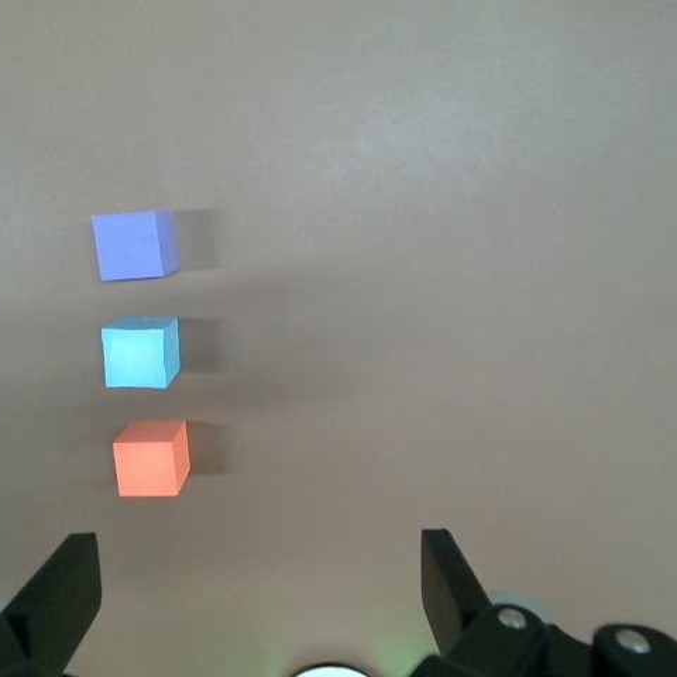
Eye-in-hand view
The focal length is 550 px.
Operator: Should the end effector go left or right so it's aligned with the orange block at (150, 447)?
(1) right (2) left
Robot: 2
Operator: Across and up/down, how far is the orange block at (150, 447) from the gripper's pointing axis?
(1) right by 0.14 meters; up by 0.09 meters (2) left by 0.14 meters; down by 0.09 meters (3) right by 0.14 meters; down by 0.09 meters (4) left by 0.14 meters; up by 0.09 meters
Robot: 2
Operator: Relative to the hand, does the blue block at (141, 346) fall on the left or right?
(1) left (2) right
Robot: 1
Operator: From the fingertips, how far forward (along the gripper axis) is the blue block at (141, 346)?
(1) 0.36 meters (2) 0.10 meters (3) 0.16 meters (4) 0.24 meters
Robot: 1
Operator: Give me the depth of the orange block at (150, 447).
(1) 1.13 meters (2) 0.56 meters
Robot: 2
